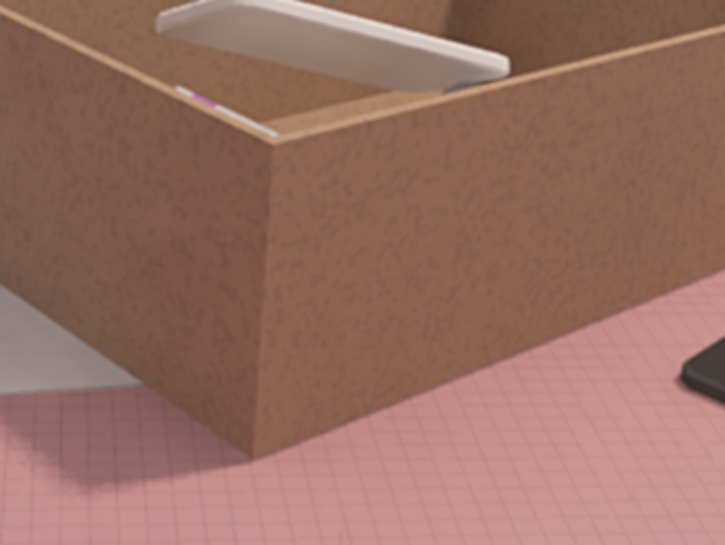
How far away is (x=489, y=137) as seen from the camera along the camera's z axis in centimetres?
58.0

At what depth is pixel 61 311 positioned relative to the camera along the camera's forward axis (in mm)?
629

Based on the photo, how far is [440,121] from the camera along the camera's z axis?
557mm

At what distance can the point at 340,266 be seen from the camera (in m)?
0.55
